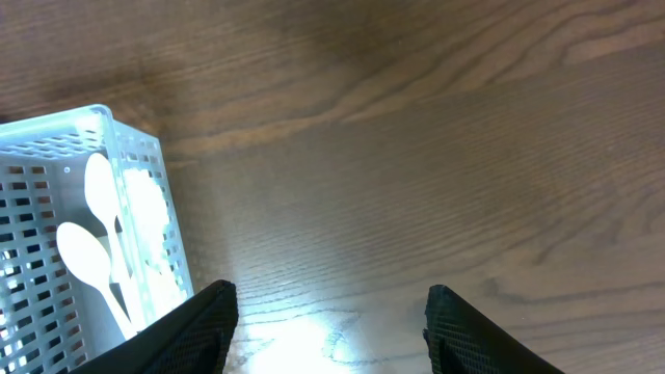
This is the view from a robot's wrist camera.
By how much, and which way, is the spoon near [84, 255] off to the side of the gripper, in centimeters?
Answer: Around 21.9 cm to the left.
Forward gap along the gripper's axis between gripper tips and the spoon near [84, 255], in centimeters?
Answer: Something like 17.2 cm.
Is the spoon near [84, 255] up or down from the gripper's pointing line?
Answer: Go down.
